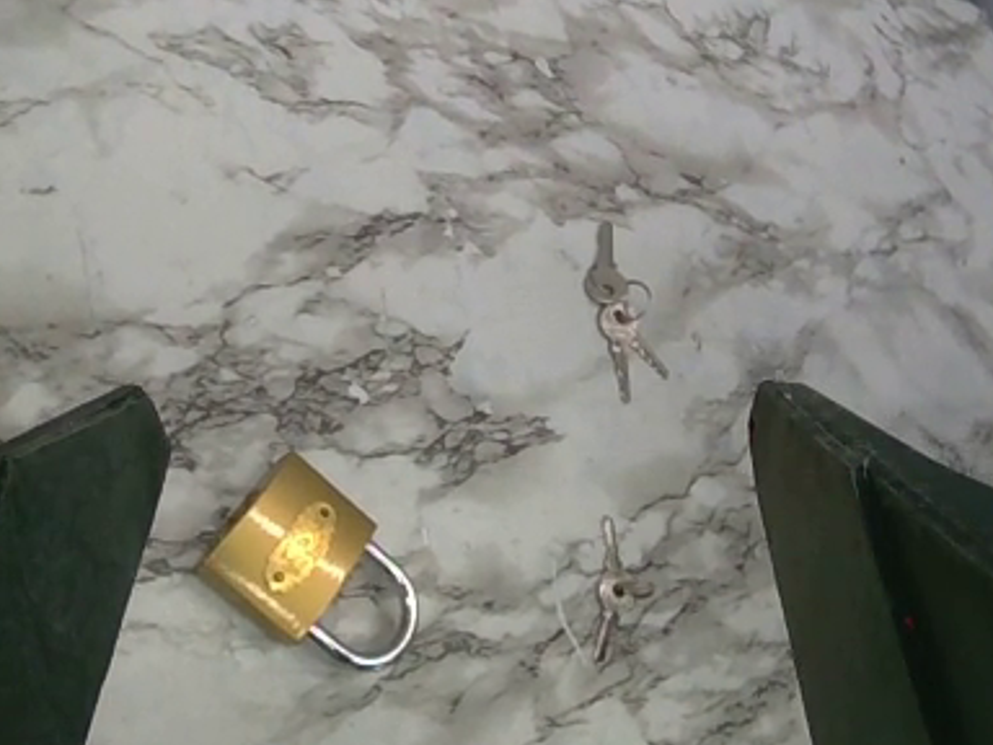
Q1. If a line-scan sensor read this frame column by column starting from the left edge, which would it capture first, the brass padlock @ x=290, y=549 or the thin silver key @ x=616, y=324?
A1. the brass padlock

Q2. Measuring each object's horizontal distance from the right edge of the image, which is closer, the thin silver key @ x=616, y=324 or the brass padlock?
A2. the thin silver key

